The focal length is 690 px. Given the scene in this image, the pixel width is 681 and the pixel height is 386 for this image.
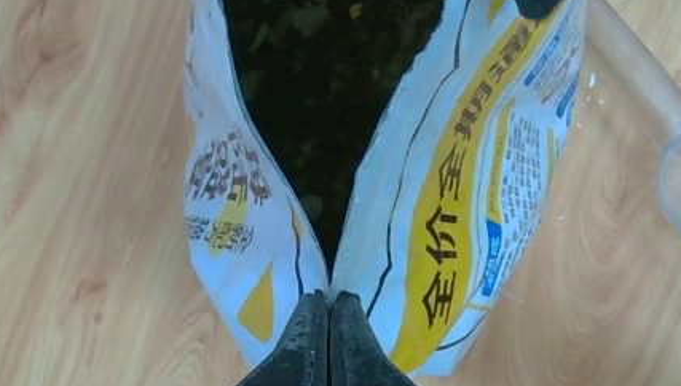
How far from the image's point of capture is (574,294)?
1.299 ft

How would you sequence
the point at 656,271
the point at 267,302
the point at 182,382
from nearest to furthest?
the point at 267,302
the point at 656,271
the point at 182,382

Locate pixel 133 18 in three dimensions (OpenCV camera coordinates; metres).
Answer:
(-0.136, -0.114, 0.457)

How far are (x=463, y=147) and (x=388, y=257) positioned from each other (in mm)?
44

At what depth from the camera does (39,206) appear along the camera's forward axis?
464mm

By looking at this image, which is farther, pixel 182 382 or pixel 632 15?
pixel 182 382

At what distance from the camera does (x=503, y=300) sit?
403mm

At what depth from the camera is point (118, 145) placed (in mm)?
455

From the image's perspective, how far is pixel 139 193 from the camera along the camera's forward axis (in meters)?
0.451

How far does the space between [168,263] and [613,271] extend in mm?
272

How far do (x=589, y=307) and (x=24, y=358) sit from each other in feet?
1.206

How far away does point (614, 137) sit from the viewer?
1.297 ft

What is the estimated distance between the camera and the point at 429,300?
18.2cm

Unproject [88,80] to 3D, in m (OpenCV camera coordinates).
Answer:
(-0.168, -0.074, 0.461)

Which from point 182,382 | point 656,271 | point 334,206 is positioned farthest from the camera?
point 182,382

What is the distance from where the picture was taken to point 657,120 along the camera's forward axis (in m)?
0.376

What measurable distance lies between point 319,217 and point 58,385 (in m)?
0.288

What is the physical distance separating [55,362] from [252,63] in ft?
0.917

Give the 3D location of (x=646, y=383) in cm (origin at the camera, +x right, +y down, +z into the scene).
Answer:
(17.4, 10.8, 38.6)

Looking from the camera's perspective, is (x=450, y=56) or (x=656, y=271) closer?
(x=450, y=56)

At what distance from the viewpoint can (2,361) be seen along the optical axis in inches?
18.29

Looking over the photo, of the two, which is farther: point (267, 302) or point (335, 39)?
point (335, 39)

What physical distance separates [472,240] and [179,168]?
28.6 cm
